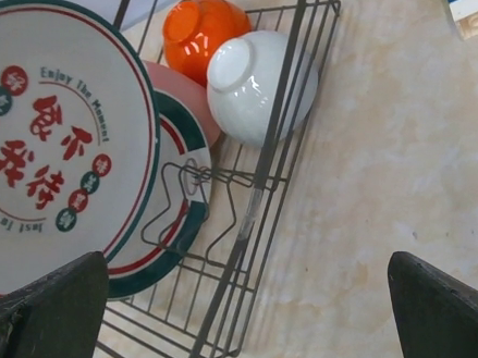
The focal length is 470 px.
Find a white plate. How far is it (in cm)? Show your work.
Location: (146, 259)
Edge pixels: (145, 288), (192, 113)
Apparent size = √((192 - 145)² + (288 - 113)²) = 181 px
Real size ≈ 18.0 cm
Depth = focal length × real size / apparent size = 470 × 18.0 / 181 = 46.7 cm
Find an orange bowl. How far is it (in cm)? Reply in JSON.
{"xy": [204, 22], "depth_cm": 50.1}
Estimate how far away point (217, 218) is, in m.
0.519
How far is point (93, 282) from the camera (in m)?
0.133
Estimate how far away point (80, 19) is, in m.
0.303
